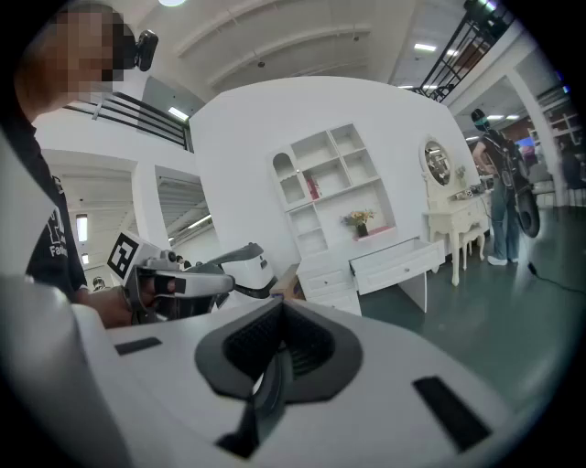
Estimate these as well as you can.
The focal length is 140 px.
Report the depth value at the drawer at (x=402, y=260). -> The photo places the drawer at (x=402, y=260) at a depth of 0.6 m.
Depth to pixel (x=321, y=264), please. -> The z-distance from the camera to pixel (x=321, y=264) is 1.0 m.
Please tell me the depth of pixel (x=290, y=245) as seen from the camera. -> Pixel (x=290, y=245) is at a depth of 1.7 m.
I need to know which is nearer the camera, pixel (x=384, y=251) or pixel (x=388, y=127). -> Checking pixel (x=384, y=251) against pixel (x=388, y=127), the one with less depth is pixel (x=384, y=251).
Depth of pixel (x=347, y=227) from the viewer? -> The camera is separated from pixel (x=347, y=227) by 1.5 m.
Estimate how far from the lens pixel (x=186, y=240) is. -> The range from the camera to pixel (x=186, y=240) is 4.5 m.
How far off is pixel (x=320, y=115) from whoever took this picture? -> Seen from the camera, pixel (x=320, y=115) lies at a depth of 1.4 m.
